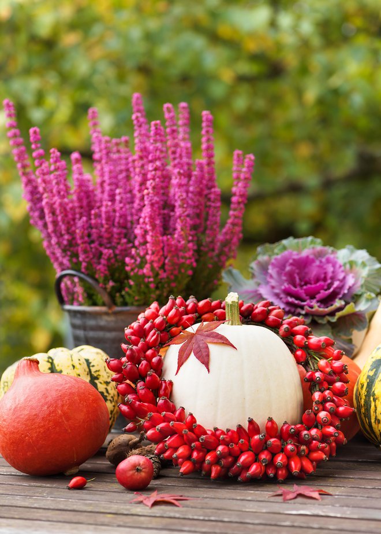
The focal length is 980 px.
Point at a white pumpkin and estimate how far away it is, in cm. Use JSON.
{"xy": [239, 380], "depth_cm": 94.5}
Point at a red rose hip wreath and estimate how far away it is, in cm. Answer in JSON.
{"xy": [233, 389], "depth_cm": 94.3}
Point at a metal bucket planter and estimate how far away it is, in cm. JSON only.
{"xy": [97, 317], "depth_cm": 117.1}
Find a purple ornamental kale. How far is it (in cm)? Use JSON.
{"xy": [306, 281], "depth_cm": 118.8}
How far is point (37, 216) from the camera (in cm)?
121.1
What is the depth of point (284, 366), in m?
0.968
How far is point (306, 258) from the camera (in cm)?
120.2
